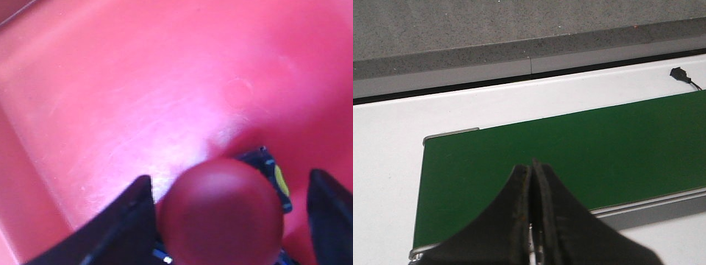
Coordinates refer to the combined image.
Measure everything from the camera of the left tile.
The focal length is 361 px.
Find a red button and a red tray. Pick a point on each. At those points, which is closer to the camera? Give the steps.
Red button: at (221, 219), depth ≈ 10.5 cm
Red tray: at (142, 65), depth ≈ 19.3 cm
Depths: 10.5 < 19.3
Answer: red button
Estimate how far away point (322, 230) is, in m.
0.100
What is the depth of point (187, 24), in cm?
19.2
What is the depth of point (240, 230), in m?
0.105
